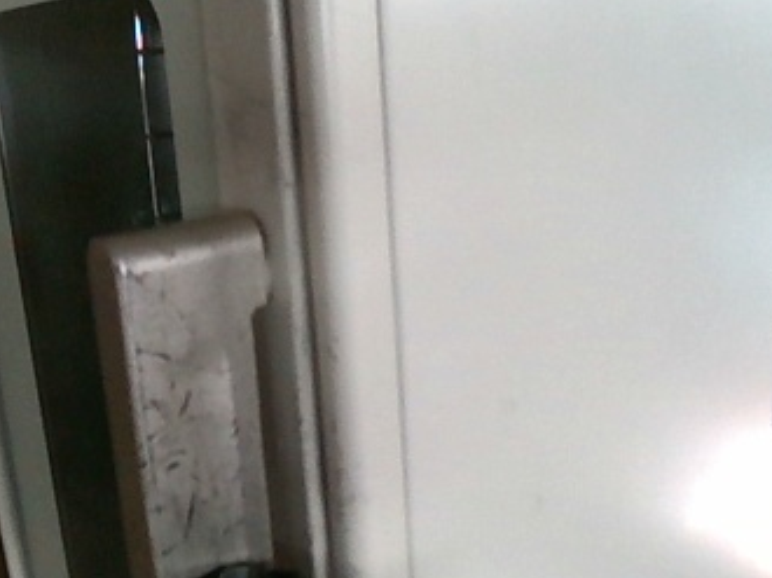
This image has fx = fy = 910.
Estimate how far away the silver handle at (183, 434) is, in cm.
14.9
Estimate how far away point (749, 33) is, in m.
0.216
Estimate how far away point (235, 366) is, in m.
0.147
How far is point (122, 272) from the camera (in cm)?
13.2
